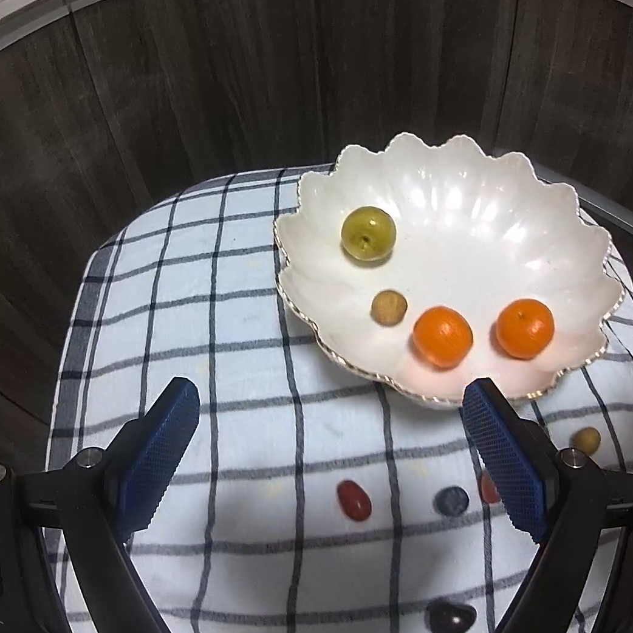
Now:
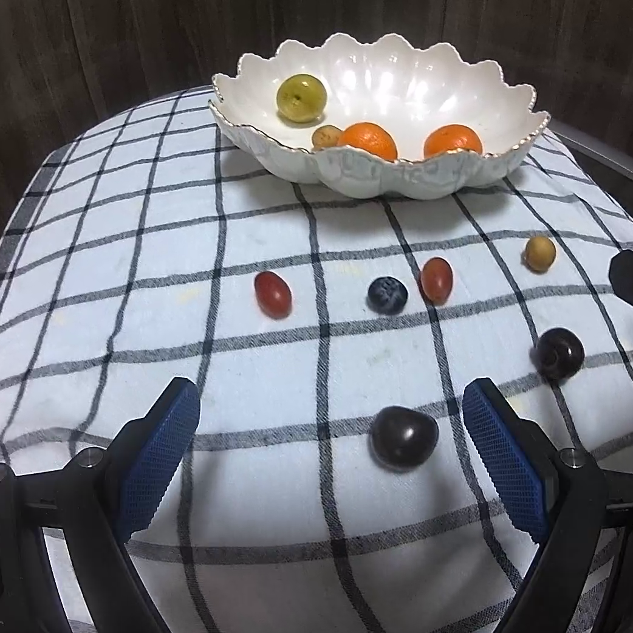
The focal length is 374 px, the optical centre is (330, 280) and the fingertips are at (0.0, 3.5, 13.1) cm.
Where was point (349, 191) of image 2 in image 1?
[425, 392]
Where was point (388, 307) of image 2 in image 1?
[452, 514]
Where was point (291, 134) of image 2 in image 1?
[359, 281]
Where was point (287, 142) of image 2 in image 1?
[355, 296]
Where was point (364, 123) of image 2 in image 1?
[441, 308]
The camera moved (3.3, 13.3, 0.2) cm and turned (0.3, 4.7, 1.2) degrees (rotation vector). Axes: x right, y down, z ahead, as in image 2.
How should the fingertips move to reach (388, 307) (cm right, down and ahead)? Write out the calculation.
Match in image 1: (452, 514)
Lens distortion: too large to triangulate
Depth ≈ 19.6 cm
Right of the camera = (x − centre x) × depth ÷ focal length = (388 − 330) × 19.6 ÷ 374 = 3.0 cm
Down from the camera = (y − centre y) × depth ÷ focal length = (307 − 280) × 19.6 ÷ 374 = 1.4 cm
From the fingertips = (right, down, depth) − fingertips = (3.0, 1.4, 19.6) − (0.0, 3.5, 13.1) = (3.0, -2.1, 6.5) cm
Between the fingers? no
